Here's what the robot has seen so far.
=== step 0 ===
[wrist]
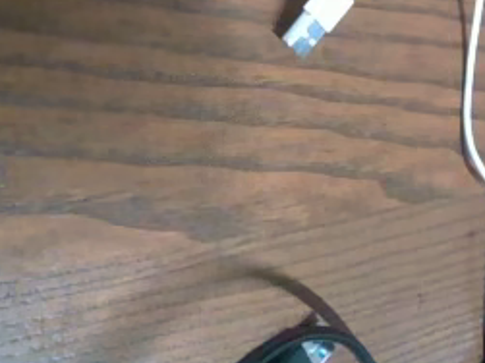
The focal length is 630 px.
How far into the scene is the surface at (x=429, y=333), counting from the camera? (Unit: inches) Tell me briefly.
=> About 9.6 in.
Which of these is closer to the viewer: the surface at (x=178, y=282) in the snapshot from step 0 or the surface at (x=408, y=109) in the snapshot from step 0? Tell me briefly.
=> The surface at (x=178, y=282) in the snapshot from step 0, by the look of it.
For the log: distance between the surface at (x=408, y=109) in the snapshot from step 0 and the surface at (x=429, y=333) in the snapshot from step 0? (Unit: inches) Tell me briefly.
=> Around 3.5 in, point to point.
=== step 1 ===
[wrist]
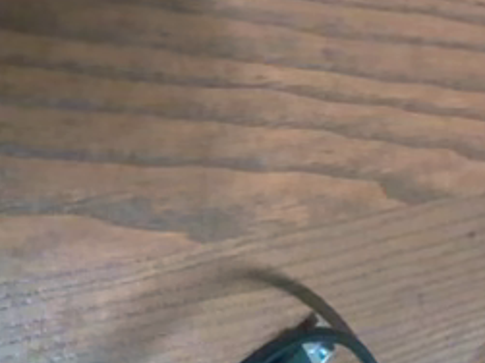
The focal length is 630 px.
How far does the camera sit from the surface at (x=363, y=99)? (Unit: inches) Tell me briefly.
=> It's 9.0 in away.
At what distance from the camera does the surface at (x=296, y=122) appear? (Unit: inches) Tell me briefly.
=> 8.3 in.
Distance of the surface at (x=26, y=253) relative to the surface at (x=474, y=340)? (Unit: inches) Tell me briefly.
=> Somewhere around 7.2 in.
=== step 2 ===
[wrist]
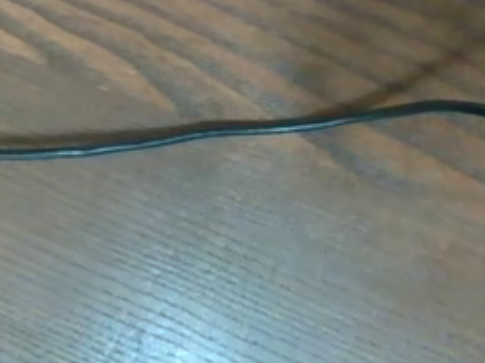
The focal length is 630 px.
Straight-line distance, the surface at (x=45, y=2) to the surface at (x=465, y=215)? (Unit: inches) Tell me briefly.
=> 7.5 in
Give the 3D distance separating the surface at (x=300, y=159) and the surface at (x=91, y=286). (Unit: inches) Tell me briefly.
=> It comes to 3.9 in.
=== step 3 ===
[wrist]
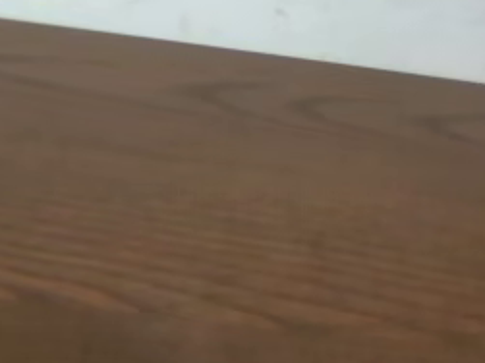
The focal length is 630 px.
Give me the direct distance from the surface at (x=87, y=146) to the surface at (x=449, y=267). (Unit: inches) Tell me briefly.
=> ~10.0 in
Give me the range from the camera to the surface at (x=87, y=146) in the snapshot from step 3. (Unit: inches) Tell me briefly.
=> Estimated at 17.4 in.
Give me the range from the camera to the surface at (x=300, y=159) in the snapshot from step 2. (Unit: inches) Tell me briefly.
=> The depth is 9.8 in.
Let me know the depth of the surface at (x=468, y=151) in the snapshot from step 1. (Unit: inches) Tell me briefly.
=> I'd estimate 10.2 in.
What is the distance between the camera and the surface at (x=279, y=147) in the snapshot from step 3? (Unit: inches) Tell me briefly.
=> The depth is 18.5 in.
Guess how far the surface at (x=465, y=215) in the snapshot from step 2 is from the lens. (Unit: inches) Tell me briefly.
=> Maybe 9.4 in.
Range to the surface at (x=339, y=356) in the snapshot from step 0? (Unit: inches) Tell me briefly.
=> Estimated at 8.6 in.
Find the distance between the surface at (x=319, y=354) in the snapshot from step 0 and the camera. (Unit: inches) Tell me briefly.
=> It's roughly 8.2 in from the lens.
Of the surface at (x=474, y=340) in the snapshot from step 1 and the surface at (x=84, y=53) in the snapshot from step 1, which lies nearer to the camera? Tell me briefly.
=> The surface at (x=84, y=53) in the snapshot from step 1 is nearer.
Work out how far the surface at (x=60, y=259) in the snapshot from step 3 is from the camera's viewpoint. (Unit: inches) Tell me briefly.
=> About 13.7 in from the camera.
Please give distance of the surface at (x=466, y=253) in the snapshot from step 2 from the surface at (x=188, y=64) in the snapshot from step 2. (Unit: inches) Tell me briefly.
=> Roughly 5.2 in.
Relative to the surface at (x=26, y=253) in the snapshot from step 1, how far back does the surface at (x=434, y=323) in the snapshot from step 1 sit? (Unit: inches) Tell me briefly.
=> 3.1 in more distance.
